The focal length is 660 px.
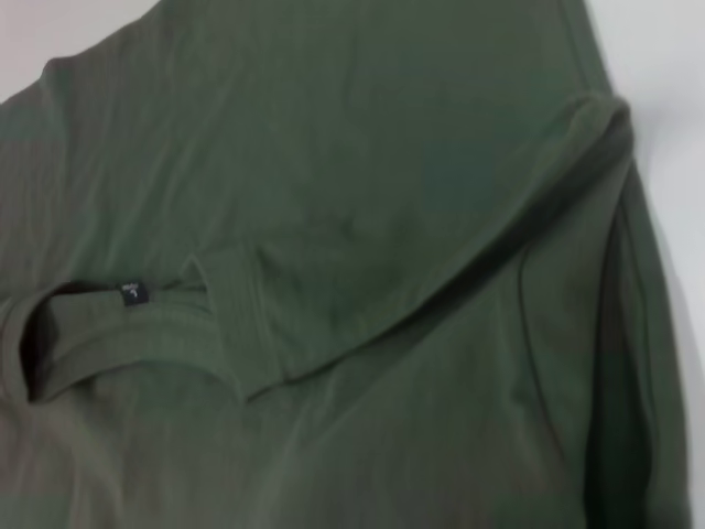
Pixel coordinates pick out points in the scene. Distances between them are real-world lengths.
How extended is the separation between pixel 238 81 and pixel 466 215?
19.9cm

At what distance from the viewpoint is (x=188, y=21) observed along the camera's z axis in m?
0.473

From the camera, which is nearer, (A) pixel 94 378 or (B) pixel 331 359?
(B) pixel 331 359

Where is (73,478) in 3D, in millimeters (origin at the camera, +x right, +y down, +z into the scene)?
(-142, 105, 334)

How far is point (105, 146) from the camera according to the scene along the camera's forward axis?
46.3 centimetres

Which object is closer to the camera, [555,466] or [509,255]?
[555,466]

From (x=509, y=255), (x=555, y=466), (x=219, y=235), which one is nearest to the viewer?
(x=555, y=466)

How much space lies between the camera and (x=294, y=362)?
0.297 meters

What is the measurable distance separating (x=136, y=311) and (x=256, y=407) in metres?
0.109

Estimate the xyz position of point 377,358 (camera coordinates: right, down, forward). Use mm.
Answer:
(7, 38, 274)

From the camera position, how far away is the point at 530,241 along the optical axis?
0.849 ft

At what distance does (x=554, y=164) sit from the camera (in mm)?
265

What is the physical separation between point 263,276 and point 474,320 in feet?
0.392

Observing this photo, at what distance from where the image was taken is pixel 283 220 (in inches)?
13.35

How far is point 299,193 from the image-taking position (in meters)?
0.342

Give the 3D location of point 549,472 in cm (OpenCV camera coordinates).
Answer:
(6.2, 6.7, 21.8)

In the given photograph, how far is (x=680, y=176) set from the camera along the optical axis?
240 mm

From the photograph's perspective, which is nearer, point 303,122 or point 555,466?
point 555,466

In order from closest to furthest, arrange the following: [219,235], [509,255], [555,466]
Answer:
[555,466] → [509,255] → [219,235]

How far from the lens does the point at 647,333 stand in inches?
8.78

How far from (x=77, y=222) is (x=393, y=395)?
0.279 meters

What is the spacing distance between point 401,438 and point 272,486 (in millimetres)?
62

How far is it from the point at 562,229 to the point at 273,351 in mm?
138
